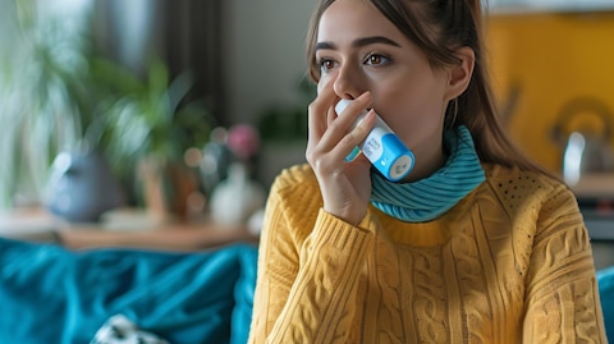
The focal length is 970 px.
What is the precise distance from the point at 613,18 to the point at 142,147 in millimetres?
2226

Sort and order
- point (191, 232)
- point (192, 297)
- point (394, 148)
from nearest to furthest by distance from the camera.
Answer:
point (394, 148) < point (192, 297) < point (191, 232)

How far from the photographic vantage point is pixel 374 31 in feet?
4.00

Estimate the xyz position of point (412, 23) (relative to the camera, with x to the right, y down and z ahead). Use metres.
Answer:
(0.13, -0.19, 1.23)

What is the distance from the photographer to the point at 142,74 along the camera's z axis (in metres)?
4.20

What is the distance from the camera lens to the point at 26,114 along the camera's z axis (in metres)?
3.79

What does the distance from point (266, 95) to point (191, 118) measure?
0.76 m

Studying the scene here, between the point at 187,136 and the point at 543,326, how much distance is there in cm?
333

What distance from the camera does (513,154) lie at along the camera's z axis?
1.41 m

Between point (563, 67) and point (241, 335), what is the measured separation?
326cm

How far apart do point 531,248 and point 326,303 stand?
283mm

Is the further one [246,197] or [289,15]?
[289,15]

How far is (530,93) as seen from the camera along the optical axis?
180 inches

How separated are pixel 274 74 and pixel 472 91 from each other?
146 inches

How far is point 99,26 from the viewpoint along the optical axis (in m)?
4.20

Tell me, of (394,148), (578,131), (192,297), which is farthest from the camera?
(578,131)

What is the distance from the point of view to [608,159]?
4.34 meters

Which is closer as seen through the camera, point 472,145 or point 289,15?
point 472,145

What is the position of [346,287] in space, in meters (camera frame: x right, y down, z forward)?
(0.05, 0.15, 1.25)

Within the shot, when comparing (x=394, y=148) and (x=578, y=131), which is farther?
(x=578, y=131)

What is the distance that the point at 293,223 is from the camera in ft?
4.41

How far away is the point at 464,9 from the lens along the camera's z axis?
4.37 feet

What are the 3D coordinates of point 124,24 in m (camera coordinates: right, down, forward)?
(-0.79, -0.64, 4.23)
